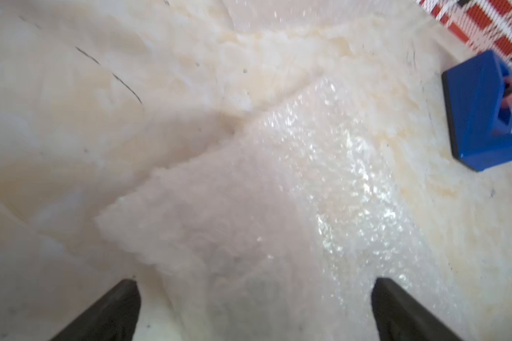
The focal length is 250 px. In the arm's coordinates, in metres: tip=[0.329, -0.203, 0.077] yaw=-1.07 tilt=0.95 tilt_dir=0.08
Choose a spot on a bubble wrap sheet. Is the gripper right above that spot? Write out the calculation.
Bubble wrap sheet: at (271, 227)
Going straight down, the gripper lands at: (200, 278)
Error right in the picture ≈ 0.049 m
Error up in the picture ≈ 0.030 m
Picture right, in the arm's axes = (cos(yaw), sin(yaw)) = (cos(-1.07), sin(-1.07)) = (0.480, -0.877)
Picture up, in the arm's axes = (-sin(yaw), cos(yaw)) = (0.877, 0.480)
Move = error right × picture right + error up × picture up = 0.049 × (0.480, -0.877) + 0.030 × (0.877, 0.480) = (0.050, -0.029) m
Goal = tip + move = (0.329, -0.203) + (0.050, -0.029) = (0.379, -0.232) m
Distance to move = √(0.050² + (-0.029)²) = 0.058 m
Lined up (within 0.02 m)? 0.058 ≥ 0.02, so no
